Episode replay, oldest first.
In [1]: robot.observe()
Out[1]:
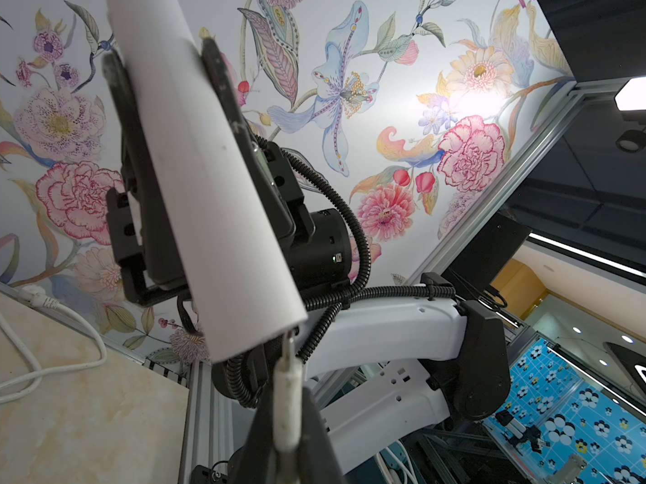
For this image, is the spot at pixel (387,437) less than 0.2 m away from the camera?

no

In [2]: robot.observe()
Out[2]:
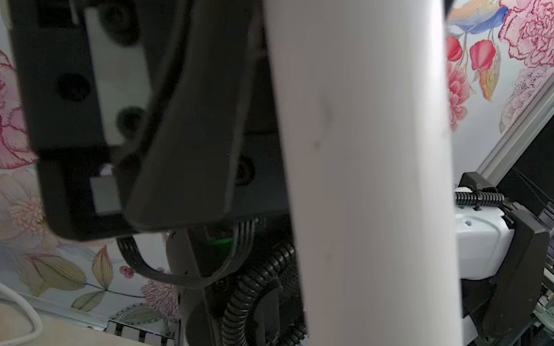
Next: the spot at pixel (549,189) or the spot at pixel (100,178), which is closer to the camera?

the spot at pixel (100,178)

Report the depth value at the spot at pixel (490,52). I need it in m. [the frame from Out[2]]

~0.596 m

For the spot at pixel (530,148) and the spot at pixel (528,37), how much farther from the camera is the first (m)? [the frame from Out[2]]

~0.105 m

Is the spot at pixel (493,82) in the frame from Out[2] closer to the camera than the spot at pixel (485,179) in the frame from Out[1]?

yes

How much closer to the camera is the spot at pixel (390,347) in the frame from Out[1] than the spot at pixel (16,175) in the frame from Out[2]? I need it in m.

0.306 m

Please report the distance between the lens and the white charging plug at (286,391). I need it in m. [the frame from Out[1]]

~0.073 m

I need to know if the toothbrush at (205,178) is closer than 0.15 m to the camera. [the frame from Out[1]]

yes

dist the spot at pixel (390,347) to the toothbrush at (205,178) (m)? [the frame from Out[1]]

~0.252 m

